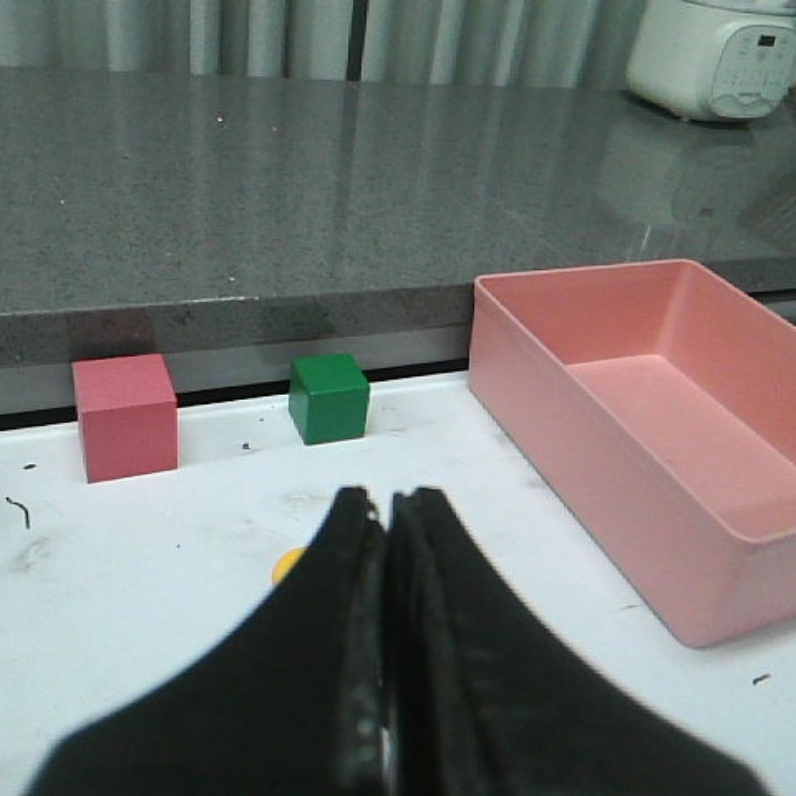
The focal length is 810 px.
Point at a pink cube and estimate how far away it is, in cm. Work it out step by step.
Pixel: (126, 402)
Edges: (121, 356), (134, 475)
Span in the image = √((134 − 121)² + (475 − 356)²) = 120 px
Physical span ≈ 8.4 cm
Distance from the camera = focal length × physical span ÷ span in the image = 810 × 8.4 ÷ 120 = 56.7 cm
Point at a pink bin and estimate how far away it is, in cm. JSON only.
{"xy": [747, 473], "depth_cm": 65.1}
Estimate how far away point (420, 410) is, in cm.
67.5
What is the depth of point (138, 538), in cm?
52.0
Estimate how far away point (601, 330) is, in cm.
75.5
